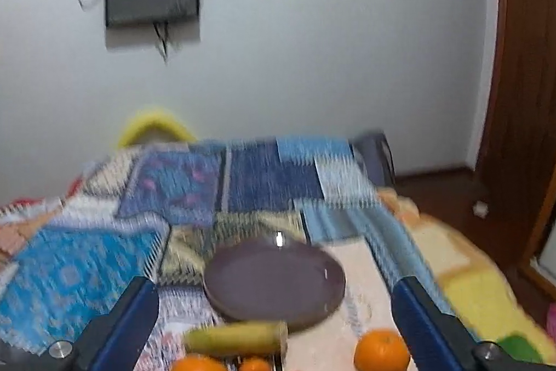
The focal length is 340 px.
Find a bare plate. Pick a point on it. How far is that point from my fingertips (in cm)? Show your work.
Where the fingertips would meet: pixel (276, 277), depth ~ 13.1 cm
Bare plate: pixel (276, 286), depth ~ 44.7 cm
Forward = object depth - fingertip depth = 44.7 - 13.1 = 31.6 cm
Right of the fingertips ~ 0.0 cm
Down from the fingertips ~ 9.7 cm
Straight-line distance = sqrt(forward**2 + right**2 + down**2) = sqrt(31.6**2 + 0.0**2 + 9.7**2) = 33.1 cm
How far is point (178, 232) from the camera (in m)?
0.553
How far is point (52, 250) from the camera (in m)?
0.433
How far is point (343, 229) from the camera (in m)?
0.590
